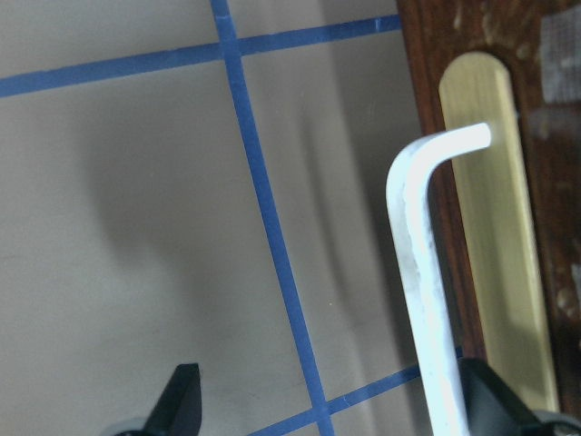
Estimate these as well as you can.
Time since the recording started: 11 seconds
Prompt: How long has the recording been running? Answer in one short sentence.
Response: The recording has been running for 11 seconds.

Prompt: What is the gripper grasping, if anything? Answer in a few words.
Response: Nothing is grasped

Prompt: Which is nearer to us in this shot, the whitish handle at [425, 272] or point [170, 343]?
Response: whitish handle at [425, 272]

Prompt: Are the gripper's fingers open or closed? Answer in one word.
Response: Open

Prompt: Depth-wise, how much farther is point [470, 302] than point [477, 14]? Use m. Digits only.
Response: 0.039

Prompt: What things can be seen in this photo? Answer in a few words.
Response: White handle, beige plate, brown panel, tiles with blue lines, dark gripper fingers

